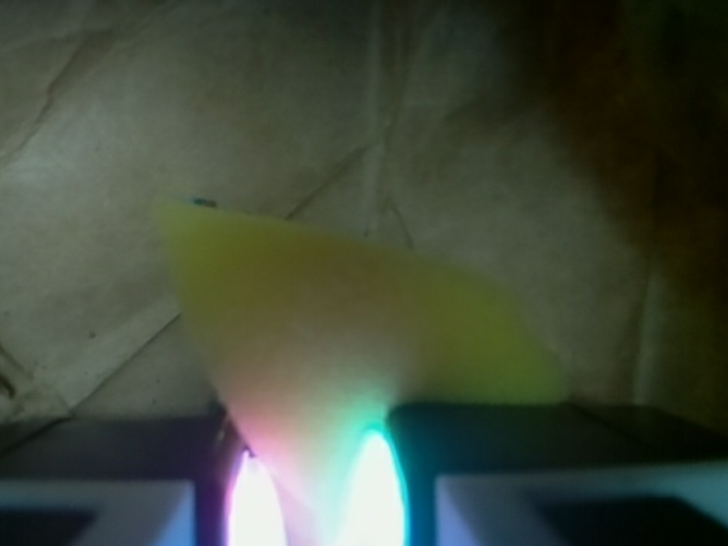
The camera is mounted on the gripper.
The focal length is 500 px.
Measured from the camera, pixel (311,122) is 64 millimetres away.
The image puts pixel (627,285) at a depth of 73 millimetres.
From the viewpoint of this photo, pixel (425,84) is 68 millimetres away.
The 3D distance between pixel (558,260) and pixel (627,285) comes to 10 millimetres.
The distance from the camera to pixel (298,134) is 63 millimetres.
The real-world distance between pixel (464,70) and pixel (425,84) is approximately 6 millimetres.
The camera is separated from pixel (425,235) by 69 millimetres.
